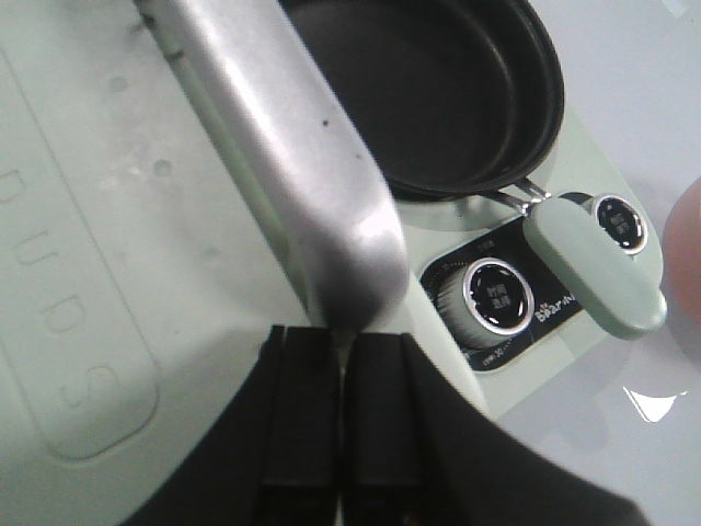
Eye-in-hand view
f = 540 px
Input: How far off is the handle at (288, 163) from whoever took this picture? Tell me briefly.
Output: Somewhere near 93mm.
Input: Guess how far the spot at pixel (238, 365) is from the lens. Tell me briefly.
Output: Approximately 118mm.
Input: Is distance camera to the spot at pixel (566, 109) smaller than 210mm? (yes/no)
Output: No.
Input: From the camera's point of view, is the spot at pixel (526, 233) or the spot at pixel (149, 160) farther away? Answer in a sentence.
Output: The spot at pixel (526, 233) is deeper.
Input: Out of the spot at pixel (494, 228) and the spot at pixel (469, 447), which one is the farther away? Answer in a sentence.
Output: The spot at pixel (494, 228) is further away.
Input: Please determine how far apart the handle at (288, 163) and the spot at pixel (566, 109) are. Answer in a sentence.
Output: The distance is about 253mm.
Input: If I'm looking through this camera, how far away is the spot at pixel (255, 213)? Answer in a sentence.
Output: That's 127mm.
